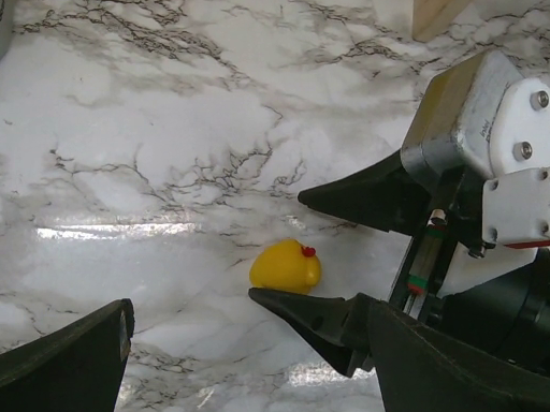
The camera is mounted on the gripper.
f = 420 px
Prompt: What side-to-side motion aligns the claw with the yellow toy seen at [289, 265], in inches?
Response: Something like 0.8 in to the right.

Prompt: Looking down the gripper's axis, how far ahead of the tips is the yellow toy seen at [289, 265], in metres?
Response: Roughly 0.075 m.

